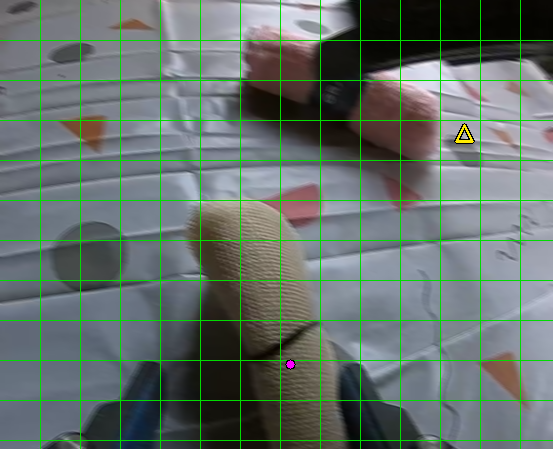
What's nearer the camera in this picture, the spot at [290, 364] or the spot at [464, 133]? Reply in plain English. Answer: The spot at [290, 364] is nearer the lens.
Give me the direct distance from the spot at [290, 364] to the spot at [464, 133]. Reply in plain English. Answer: I get 9.5 in.
